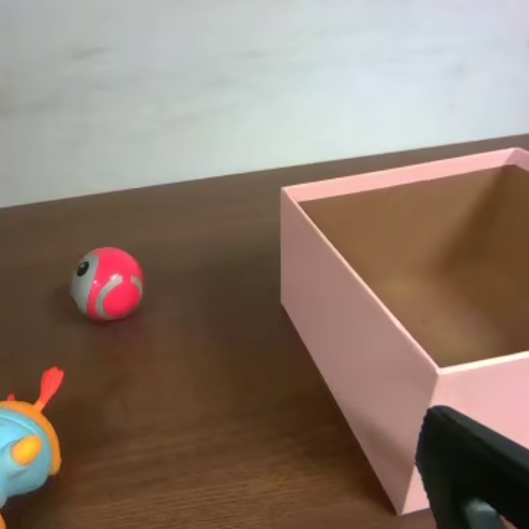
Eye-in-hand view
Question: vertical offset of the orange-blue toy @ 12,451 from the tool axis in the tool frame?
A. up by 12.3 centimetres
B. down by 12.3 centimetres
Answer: B. down by 12.3 centimetres

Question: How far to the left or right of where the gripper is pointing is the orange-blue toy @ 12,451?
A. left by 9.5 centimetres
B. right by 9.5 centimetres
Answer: A. left by 9.5 centimetres

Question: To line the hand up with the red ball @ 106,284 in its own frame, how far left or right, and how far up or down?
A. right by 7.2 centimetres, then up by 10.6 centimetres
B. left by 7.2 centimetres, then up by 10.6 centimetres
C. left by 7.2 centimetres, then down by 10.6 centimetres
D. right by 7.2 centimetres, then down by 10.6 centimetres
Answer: C. left by 7.2 centimetres, then down by 10.6 centimetres

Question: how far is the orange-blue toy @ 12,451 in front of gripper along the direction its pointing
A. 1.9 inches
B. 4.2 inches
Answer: B. 4.2 inches

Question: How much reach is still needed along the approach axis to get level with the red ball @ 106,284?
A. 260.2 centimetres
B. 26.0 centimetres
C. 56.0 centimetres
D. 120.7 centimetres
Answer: B. 26.0 centimetres

